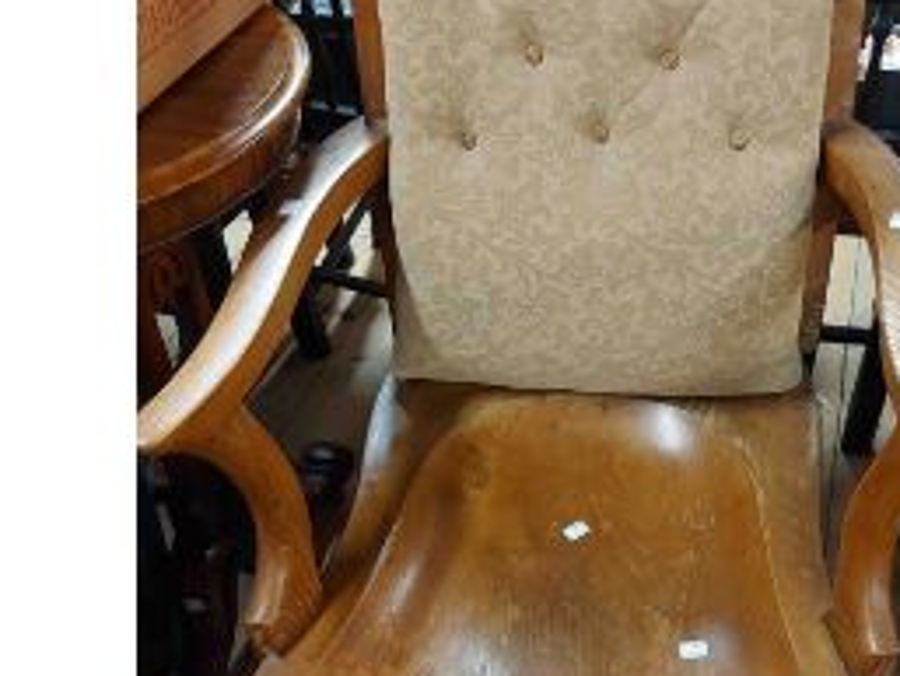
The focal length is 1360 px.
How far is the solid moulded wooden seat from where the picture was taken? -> around 3.6ft
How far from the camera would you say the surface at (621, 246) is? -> around 4.1ft
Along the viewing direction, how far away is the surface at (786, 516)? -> around 3.9ft
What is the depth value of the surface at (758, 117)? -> around 4.0ft
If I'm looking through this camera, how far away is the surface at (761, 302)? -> around 4.2ft
